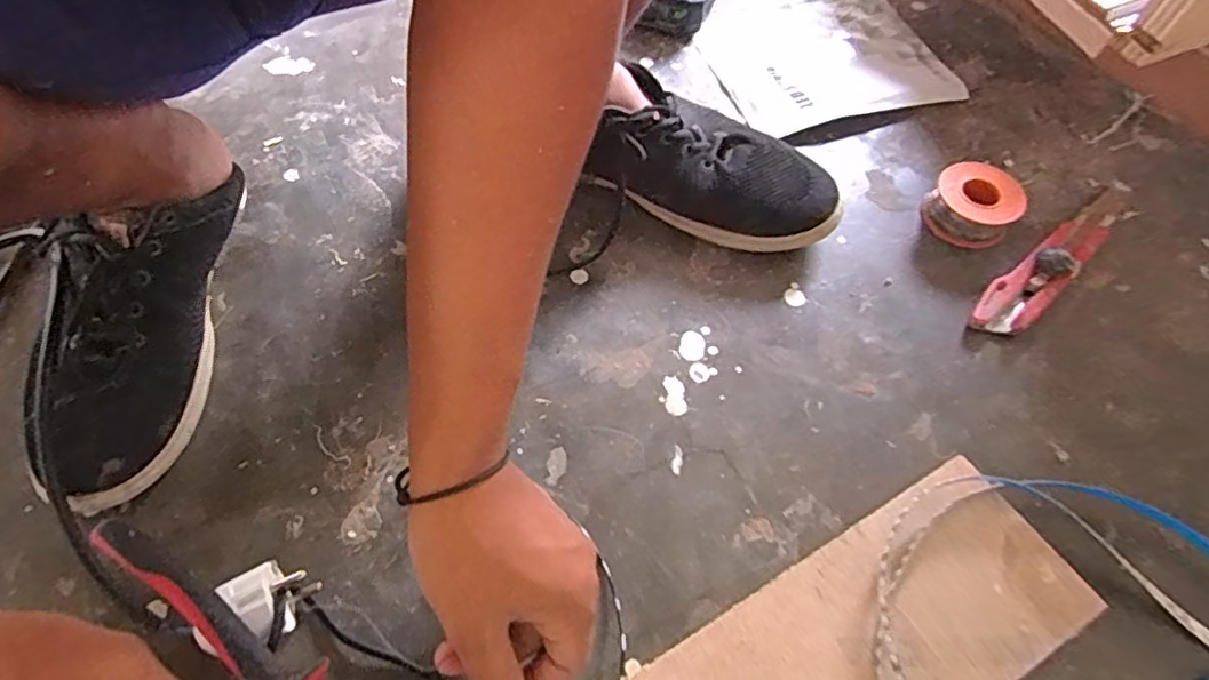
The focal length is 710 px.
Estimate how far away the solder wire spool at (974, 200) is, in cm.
50.9
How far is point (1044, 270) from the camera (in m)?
0.479
